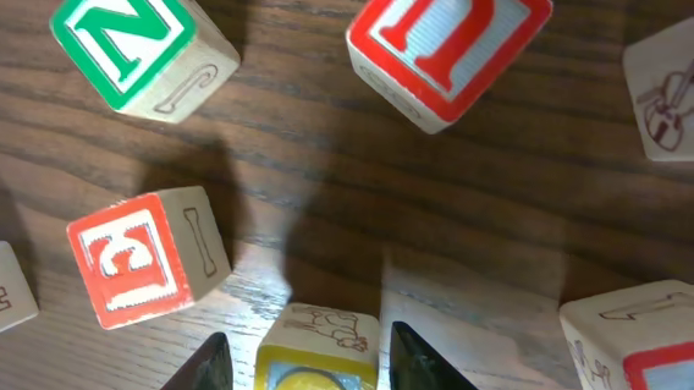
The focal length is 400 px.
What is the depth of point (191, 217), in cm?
11.0
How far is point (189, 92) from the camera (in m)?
0.111
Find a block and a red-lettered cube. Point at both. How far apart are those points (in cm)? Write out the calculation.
Block: pixel (147, 243), depth ≈ 9.9 cm
Red-lettered cube: pixel (434, 48), depth ≈ 8.1 cm
Offset across the image ≈ 7.8 cm
Depth offset = 9.9 - 8.1 = 1.8 cm
Total distance = √(offset across the image² + depth offset²) = √(7.8² + 1.8²) = 8.0 cm
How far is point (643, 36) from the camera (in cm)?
9.9
